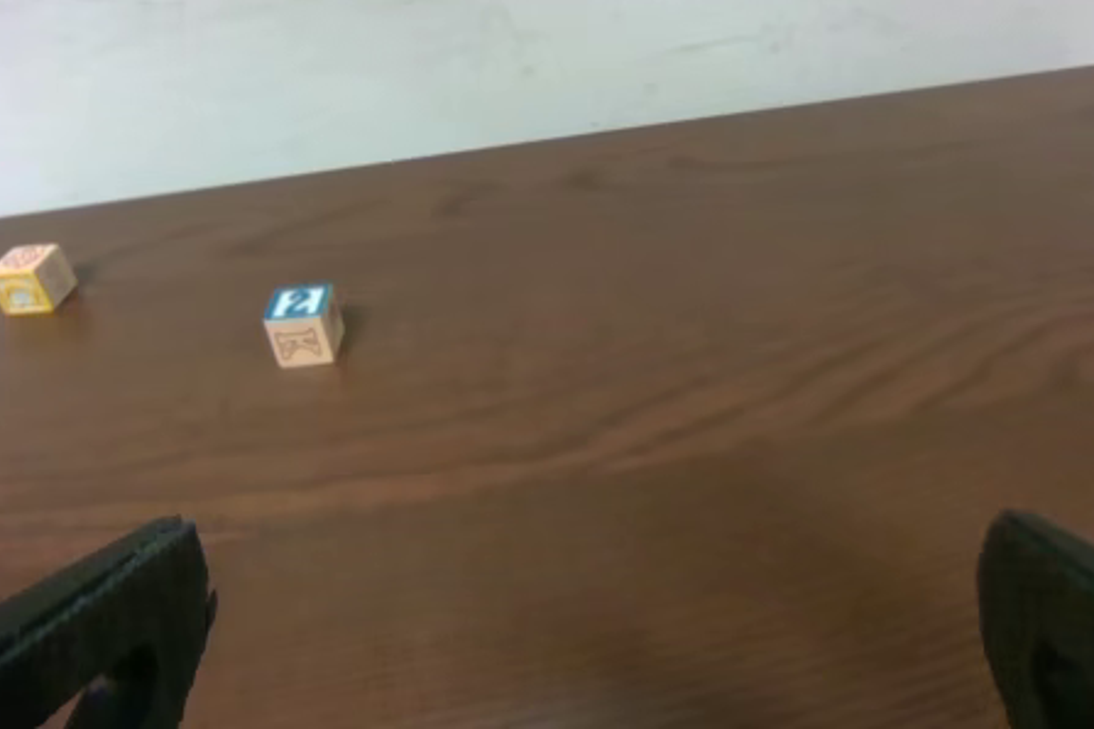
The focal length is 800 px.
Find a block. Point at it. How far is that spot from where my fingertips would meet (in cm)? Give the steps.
Where the fingertips would meet: at (578, 576), depth ≈ 9.5 cm
Block: at (30, 277), depth ≈ 45.4 cm
Forward = object depth - fingertip depth = 45.4 - 9.5 = 35.9 cm
Right of the fingertips ≈ -31.6 cm
Down from the fingertips ≈ -3.9 cm
Straight-line distance = √(forward² + right² + down²) = √(35.9² + (-31.6)² + (-3.9)²) = 48.0 cm
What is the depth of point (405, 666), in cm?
26.4
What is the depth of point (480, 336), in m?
0.414
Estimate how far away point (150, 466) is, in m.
0.353
